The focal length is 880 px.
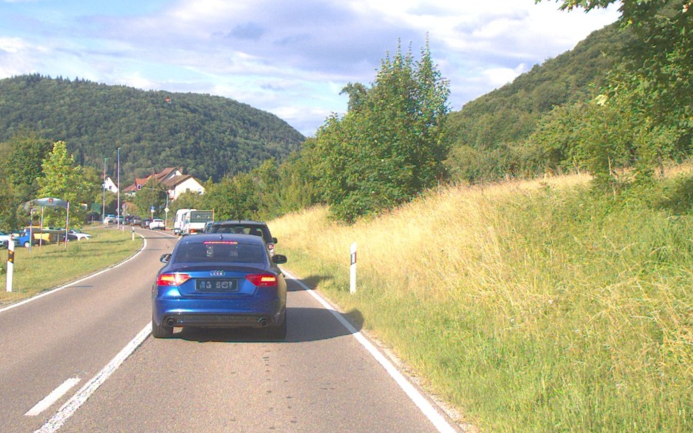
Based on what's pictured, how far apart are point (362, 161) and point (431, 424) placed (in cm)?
3562

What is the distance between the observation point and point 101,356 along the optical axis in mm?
10141

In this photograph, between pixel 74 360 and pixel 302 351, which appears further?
pixel 302 351

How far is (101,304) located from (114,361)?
7256 mm

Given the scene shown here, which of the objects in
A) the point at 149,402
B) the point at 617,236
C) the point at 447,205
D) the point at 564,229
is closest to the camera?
the point at 149,402

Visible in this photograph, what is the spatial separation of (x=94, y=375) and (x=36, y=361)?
1.27 meters

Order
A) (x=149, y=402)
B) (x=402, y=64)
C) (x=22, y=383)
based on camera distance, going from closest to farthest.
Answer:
(x=149, y=402)
(x=22, y=383)
(x=402, y=64)

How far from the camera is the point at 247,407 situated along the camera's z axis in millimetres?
7330

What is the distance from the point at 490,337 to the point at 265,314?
2.78m

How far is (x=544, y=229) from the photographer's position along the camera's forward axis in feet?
64.8

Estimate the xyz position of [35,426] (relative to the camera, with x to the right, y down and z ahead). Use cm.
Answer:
(-234, 151, 649)

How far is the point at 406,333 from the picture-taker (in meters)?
11.6

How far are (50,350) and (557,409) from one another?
634 centimetres

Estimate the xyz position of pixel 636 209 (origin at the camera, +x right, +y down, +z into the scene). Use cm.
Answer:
(568, -13, 1768)

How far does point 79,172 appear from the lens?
7011 cm

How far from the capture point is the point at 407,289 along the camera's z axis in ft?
52.3

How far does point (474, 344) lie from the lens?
33.9 ft

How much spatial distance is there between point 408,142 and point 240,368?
30329 millimetres

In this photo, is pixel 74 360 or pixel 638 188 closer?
pixel 74 360

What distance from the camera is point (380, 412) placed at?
7.31 m

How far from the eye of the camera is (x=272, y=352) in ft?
35.1

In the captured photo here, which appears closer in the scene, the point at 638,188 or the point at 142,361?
the point at 142,361

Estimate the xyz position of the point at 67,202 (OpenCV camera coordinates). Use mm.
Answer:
(-22170, -1097, 68741)
